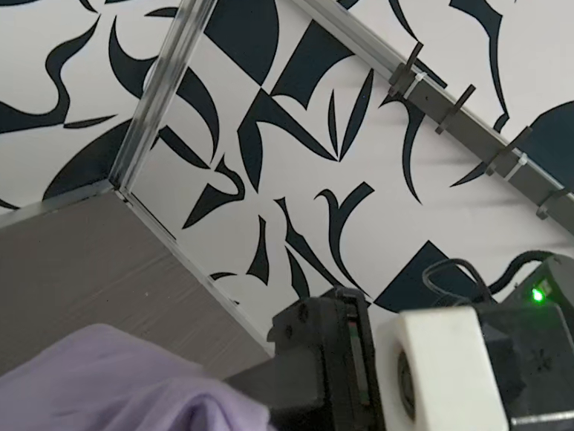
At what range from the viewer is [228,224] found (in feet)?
2.82

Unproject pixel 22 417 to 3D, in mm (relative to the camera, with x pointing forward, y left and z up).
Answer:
(183, 94, -67)

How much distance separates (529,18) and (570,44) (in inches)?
2.07

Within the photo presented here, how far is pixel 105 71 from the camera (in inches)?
28.30

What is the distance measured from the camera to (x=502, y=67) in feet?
1.95

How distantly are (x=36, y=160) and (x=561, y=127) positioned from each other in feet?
2.32

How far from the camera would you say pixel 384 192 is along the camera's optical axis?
27.94 inches

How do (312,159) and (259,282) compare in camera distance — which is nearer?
(312,159)

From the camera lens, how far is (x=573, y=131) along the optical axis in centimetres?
57.7

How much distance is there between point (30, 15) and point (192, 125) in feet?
1.04

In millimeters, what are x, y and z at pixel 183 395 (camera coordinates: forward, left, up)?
(150, 30, -49)

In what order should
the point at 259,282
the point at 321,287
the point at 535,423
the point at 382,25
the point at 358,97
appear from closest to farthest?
1. the point at 535,423
2. the point at 382,25
3. the point at 358,97
4. the point at 321,287
5. the point at 259,282

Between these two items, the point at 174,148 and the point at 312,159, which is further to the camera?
the point at 174,148

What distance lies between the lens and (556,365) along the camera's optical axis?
0.13 m

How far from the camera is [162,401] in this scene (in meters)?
0.15

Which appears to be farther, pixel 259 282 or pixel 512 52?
pixel 259 282

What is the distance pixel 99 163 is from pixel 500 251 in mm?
651

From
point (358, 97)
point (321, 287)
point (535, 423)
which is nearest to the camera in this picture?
point (535, 423)

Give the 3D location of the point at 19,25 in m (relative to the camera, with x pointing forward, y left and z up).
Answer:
(0.555, 0.302, 0.202)

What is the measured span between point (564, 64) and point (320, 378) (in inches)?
21.04

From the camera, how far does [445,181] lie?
66.4 cm

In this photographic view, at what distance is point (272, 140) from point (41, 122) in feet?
1.08

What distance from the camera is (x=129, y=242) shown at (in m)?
0.81
